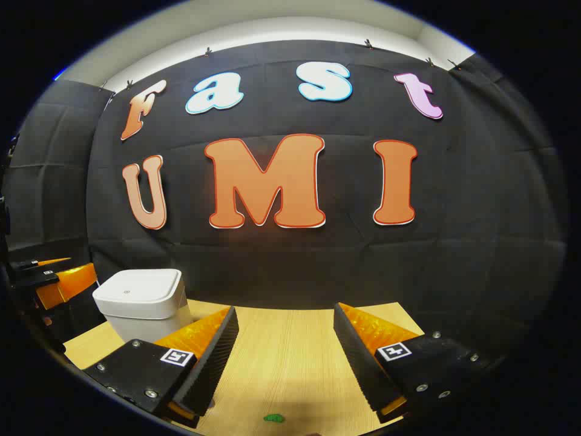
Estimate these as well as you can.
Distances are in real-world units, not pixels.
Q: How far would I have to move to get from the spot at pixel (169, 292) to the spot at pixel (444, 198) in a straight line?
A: around 93.6 cm
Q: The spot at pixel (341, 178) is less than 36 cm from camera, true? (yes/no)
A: no
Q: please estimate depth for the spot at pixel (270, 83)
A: around 54.4 cm
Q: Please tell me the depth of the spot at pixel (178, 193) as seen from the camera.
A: around 59.8 cm
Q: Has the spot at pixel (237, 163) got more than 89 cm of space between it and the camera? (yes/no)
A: no
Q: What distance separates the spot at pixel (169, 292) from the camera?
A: around 34.2 cm
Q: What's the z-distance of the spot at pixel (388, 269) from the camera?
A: around 66.3 cm
